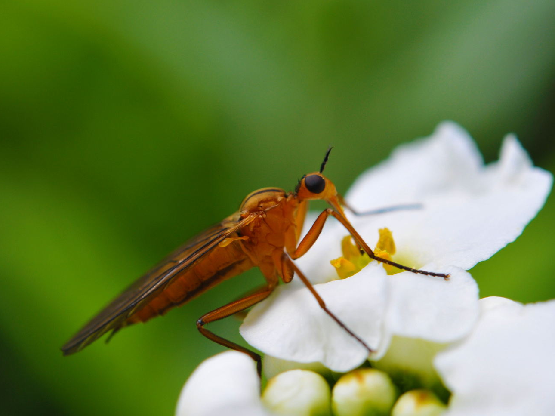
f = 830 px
**What distance separates the orange fly from the camera (cm)? Roughly is fine.**
3 cm.

**how far away is the white flower at <420, 242> from the camera in this shot
In cm, please. Roughly is fine.**
3 cm.

**What's the depth to the surface at <377, 58> (cm)? Roughly is fine.**
4 cm.

**Not the pixel distance, the real one: how far is the orange fly at <235, 257> from the surface at <132, 129> (cm)? Roughly is fine.**
1 cm.

**How far off is the surface at <61, 278> from the surface at <121, 113> (cm)? Roughly is fine.**
1 cm.

**how far away is the surface at <121, 113> from the camera in this shot
In cm, please. Roughly is fine.**
4 cm.

